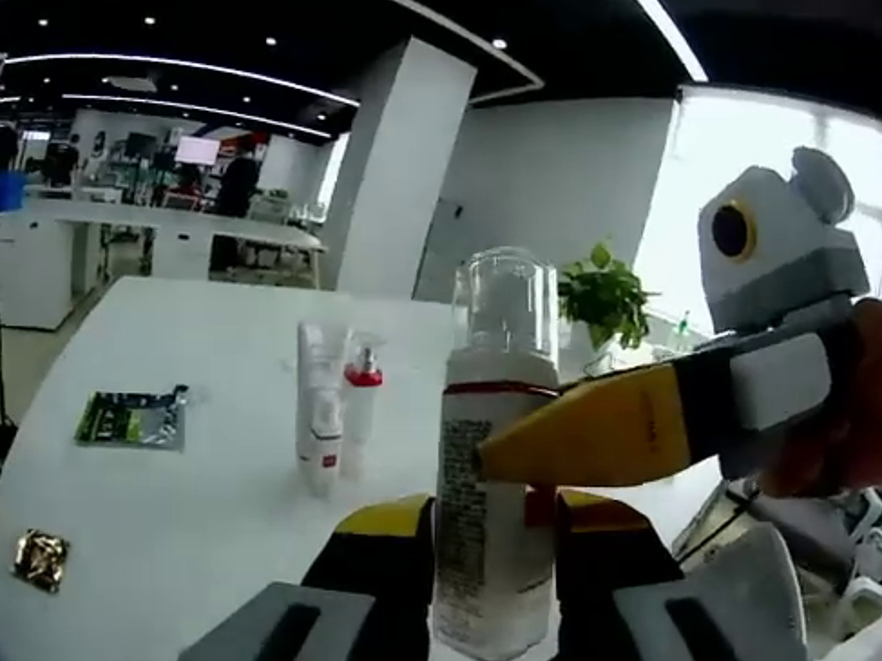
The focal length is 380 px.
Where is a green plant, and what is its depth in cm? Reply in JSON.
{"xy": [600, 288], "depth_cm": 113.6}
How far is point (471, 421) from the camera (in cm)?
9.4
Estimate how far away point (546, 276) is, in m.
0.118
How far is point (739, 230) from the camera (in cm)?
13.0
